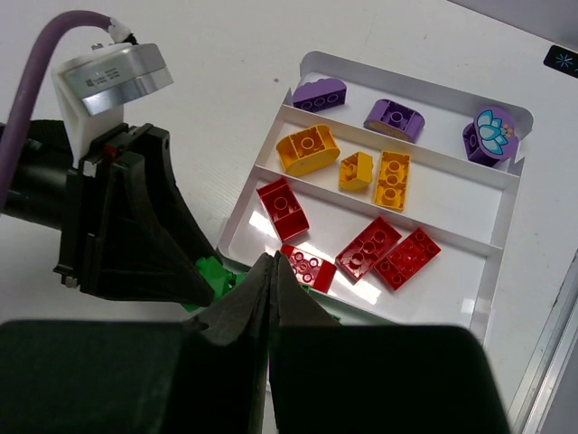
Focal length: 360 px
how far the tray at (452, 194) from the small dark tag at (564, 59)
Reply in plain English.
Just about 23.7 cm.

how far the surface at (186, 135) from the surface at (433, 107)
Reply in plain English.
Just about 30.1 cm.

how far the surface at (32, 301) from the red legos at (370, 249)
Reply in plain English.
Just about 37.7 cm.

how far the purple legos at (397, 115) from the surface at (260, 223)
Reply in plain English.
Just about 19.8 cm.

